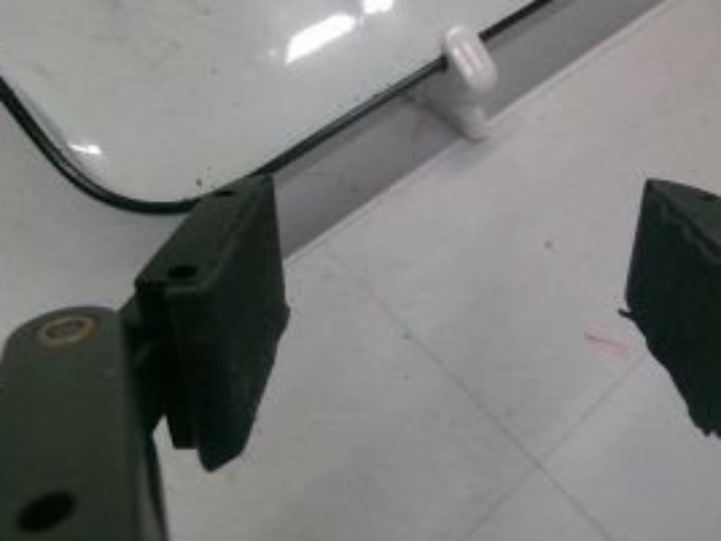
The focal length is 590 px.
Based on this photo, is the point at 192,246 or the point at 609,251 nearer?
the point at 192,246

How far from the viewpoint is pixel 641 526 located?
0.14 metres

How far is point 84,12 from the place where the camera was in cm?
15.1

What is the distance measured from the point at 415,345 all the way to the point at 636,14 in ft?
0.60

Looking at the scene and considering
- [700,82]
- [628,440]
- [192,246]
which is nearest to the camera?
[192,246]

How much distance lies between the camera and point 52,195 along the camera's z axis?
0.21m

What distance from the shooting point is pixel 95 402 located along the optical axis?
6.7 centimetres

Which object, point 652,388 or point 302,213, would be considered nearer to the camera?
point 652,388

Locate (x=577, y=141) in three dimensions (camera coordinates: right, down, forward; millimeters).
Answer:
(78, -47, 204)

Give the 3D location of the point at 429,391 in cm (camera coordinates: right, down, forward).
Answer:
(1.9, 3.3, 15.9)

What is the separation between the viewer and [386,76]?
0.586 feet

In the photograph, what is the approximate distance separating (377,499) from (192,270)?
88 millimetres

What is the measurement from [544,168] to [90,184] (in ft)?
0.46

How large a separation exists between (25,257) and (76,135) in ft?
0.21

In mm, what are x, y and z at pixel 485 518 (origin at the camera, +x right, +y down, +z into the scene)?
(31, 61, 140)

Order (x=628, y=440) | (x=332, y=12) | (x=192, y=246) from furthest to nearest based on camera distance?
1. (x=332, y=12)
2. (x=628, y=440)
3. (x=192, y=246)

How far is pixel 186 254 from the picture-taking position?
0.09 metres

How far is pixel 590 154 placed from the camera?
20.0 centimetres

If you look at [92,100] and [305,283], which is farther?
[305,283]

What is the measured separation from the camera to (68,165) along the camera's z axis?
150mm

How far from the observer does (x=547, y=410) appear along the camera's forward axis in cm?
15.3

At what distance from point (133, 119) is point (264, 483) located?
9.8cm
